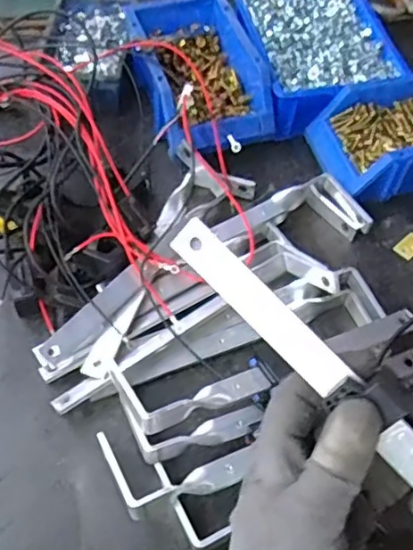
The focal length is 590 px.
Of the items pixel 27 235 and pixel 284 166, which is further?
pixel 284 166

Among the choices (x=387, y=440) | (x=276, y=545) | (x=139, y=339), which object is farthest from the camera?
(x=139, y=339)

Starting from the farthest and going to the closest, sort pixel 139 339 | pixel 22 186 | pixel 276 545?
pixel 22 186, pixel 139 339, pixel 276 545

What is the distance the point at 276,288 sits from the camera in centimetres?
55.9

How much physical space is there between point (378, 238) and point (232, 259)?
326 millimetres

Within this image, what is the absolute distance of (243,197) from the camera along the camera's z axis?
0.604 m

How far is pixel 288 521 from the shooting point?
0.261 meters

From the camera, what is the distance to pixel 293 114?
0.628m

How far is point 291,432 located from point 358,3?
579 mm

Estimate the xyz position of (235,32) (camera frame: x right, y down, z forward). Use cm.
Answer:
(3.1, -25.4, 64.3)

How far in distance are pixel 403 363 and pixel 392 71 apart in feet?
1.057

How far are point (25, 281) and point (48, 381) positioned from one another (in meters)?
0.088

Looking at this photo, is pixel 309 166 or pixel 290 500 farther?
pixel 309 166

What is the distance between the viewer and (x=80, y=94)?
1.873 ft

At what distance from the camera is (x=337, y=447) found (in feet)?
0.892

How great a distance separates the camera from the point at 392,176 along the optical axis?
57.0 cm

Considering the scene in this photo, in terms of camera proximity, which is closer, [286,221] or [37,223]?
[37,223]

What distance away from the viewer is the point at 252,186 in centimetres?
59.9

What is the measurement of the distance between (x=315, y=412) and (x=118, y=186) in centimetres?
33.4

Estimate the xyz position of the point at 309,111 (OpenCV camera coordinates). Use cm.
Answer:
(10.6, -16.7, 62.5)

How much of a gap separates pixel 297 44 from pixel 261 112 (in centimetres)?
10.9

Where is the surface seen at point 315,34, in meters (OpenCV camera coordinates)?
(0.120, -0.267, 0.682)

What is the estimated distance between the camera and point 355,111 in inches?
24.14
